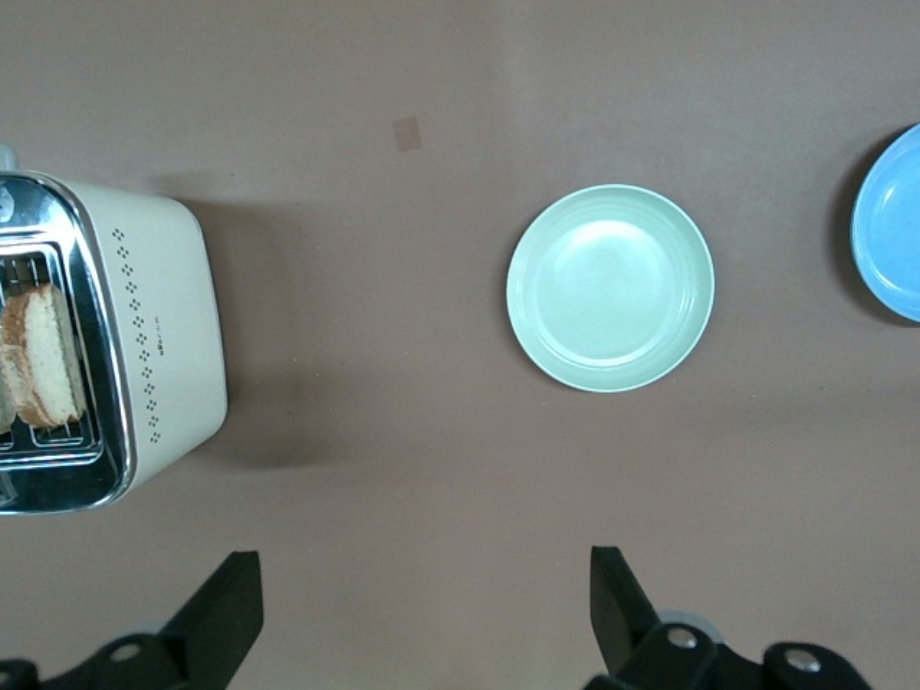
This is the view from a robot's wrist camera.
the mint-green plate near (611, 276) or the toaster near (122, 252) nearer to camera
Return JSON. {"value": "toaster"}
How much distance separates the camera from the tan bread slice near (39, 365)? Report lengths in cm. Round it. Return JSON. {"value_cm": 38}
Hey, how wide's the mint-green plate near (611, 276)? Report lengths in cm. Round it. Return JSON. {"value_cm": 20}
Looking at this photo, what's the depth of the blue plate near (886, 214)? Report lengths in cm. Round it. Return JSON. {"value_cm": 53}
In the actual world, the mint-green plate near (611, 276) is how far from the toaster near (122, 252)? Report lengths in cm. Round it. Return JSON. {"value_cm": 42}
